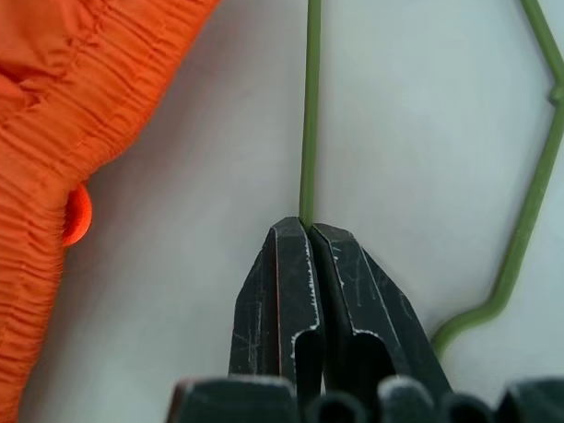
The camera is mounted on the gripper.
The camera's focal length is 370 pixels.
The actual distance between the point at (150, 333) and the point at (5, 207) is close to 4.9 centimeters.
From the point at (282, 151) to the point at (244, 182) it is 1.5 centimeters.
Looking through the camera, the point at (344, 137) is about 11.0 centimeters away.
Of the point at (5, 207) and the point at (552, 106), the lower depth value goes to the point at (5, 207).
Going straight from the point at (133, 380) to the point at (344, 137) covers 9.3 centimeters.
